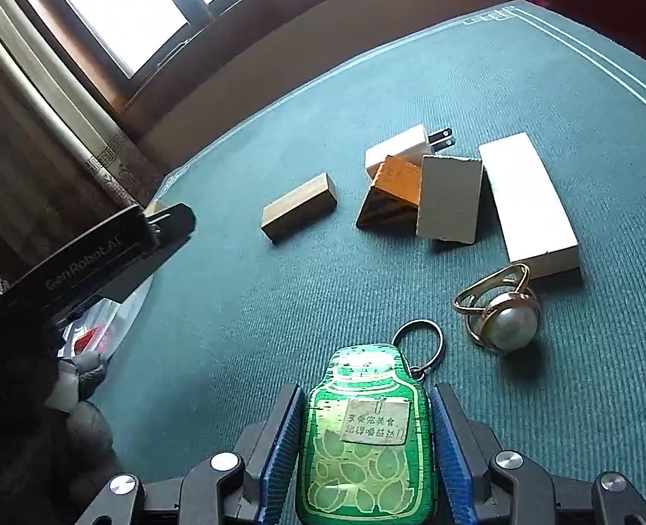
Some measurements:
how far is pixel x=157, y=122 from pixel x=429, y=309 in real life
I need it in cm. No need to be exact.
101
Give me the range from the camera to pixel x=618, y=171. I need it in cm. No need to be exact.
13
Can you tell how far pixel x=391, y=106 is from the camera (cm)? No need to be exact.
32
